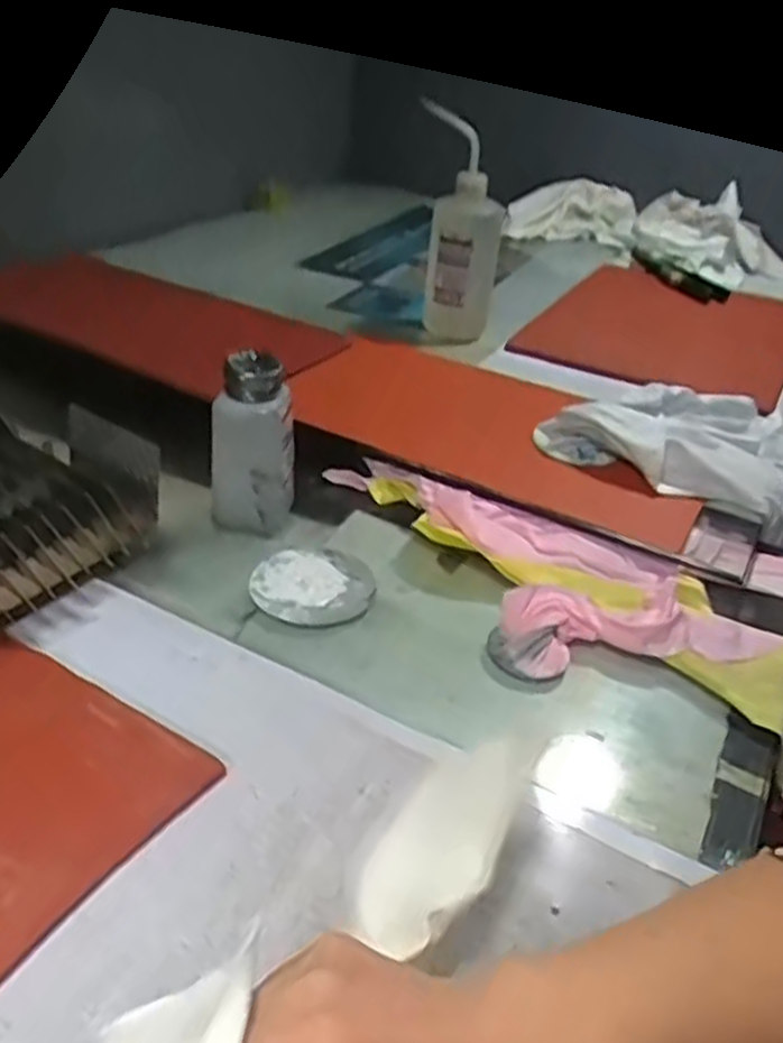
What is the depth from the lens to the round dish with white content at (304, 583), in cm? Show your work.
Edges: (247, 585), (376, 588)
True span parallel to the image plane ≈ 8.9 cm
Span in the image = √((376 − 247)² + (588 − 585)²) = 129 px
Focal length ≈ 840 px
Distance = focal length × true span / span in the image = 840 × 8.9 / 129 = 58.0 cm
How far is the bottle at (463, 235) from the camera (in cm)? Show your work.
Edges: (461, 117), (463, 343)
True span parallel to the image plane ≈ 23.5 cm
Span in the image = √((463 − 461)² + (343 − 117)²) = 226 px
Distance = focal length × true span / span in the image = 840 × 23.5 / 226 = 87.3 cm
